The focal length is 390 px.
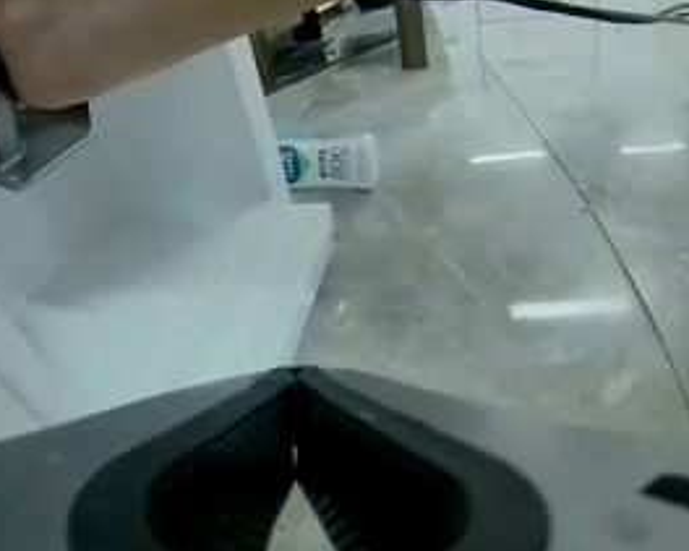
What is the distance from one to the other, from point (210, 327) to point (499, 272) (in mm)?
236

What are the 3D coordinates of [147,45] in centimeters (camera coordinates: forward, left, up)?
(9.3, 5.8, 6.7)

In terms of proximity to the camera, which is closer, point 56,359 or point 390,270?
point 56,359

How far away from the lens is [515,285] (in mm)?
322

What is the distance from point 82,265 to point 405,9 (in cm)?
87.9

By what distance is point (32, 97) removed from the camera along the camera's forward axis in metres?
0.10

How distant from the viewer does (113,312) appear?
9.42 inches

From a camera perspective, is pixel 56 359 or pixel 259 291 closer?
pixel 56 359

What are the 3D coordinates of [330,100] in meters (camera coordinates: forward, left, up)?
(0.760, 0.023, 0.359)

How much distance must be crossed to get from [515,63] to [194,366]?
0.89 m

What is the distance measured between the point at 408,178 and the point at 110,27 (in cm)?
41.5

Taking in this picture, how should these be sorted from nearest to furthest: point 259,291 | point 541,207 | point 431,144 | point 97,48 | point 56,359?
point 97,48
point 56,359
point 259,291
point 541,207
point 431,144

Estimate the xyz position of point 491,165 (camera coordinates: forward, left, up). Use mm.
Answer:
(466, -184, 128)

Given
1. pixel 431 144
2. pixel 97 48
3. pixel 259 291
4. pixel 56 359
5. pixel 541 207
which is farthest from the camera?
pixel 431 144

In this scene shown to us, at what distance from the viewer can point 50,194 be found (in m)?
0.27

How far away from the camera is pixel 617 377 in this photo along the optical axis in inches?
9.77

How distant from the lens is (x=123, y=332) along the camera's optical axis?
226mm

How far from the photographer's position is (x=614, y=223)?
351 millimetres

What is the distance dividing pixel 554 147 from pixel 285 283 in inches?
15.82

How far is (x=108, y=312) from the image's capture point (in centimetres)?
23.9

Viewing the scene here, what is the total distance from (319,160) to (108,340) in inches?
12.12

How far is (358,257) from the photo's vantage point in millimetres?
377
